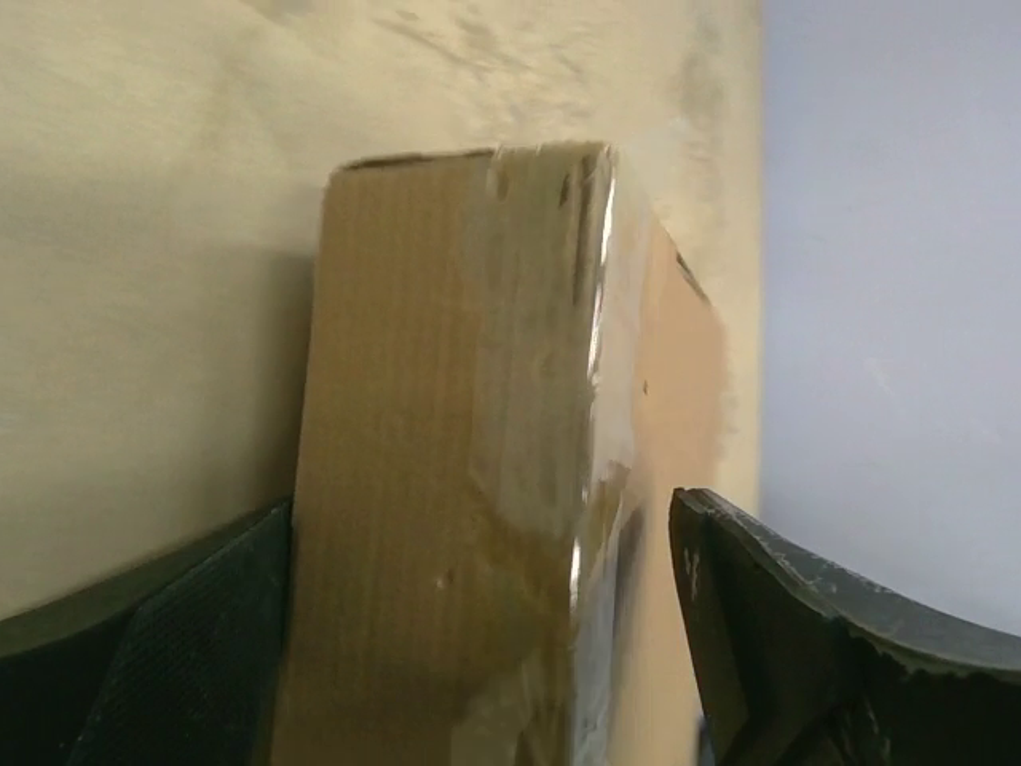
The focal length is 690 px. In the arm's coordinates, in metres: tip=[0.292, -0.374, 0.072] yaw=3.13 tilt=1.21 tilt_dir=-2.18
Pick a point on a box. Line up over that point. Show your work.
Box: pixel (511, 407)
Going straight down, the gripper lands at: (497, 501)
Gap right in the image ≈ -0.024 m, after correcting for the viewing angle (in raw pixels, the point is right of the landing spot)
Gap up in the image ≈ 0.021 m
Image right, in the arm's axes = (cos(yaw), sin(yaw)) = (cos(3.13), sin(3.13)) = (-1.000, 0.012)
Image up, in the arm's axes = (-sin(yaw), cos(yaw)) = (-0.012, -1.000)
Move = gap right × image right + gap up × image up = -0.024 × (-1.000, 0.012) + 0.021 × (-0.012, -1.000) = (0.024, -0.021) m
Goal = tip + move = (0.292, -0.374) + (0.024, -0.021) = (0.316, -0.395) m
Distance to move = √(0.024² + (-0.021)²) = 0.032 m
Lined up before moving (within 0.02 m)? 0.032 ≥ 0.02, so no
